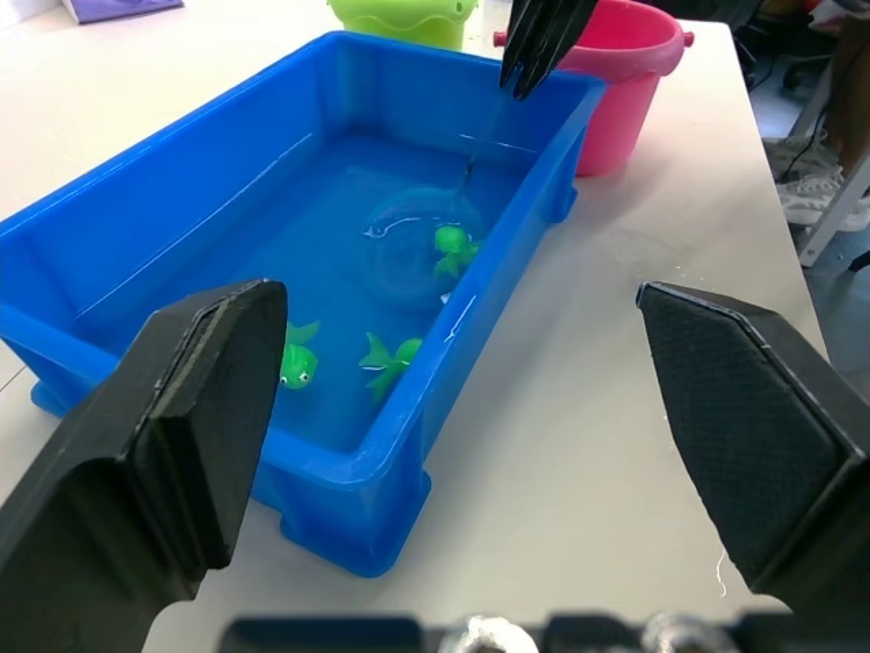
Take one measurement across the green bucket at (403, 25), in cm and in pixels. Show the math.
Real size ≈ 8.6 cm
Endpoints: (344, 25), (464, 25)
Apparent size = 464 - 344 = 120 px
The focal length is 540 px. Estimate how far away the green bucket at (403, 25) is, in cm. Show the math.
Distance from the camera = focal length * real size / apparent size = 540 * 8.6 / 120 = 38.7 cm
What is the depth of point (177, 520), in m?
0.061
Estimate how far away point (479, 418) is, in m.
0.227
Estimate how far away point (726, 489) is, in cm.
7.3
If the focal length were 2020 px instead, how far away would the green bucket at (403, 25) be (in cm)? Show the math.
Distance from the camera = focal length * real size / apparent size = 2020 * 8.6 / 120 = 144.8 cm
